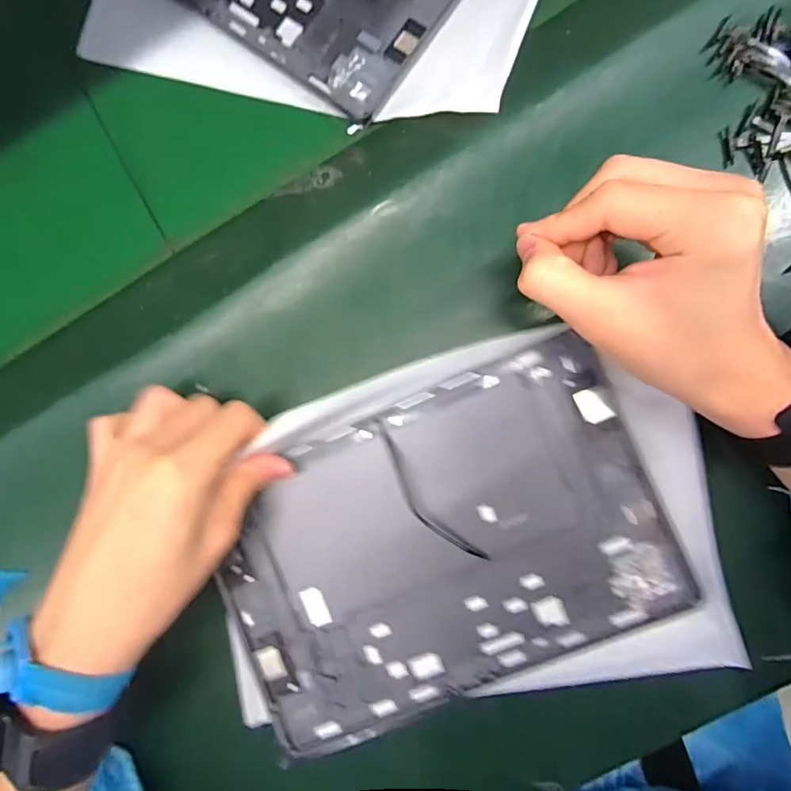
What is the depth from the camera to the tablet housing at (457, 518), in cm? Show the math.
Edges: (232, 618), (637, 451)
Actual span parallel to the image plane: about 25.5 cm
Span in the image = sqrt((637 - 232)^2 + (618 - 451)^2) = 438 px
Focal length: about 520 px
Distance = focal length * actual span / span in the image = 520 * 25.5 / 438 = 30.3 cm
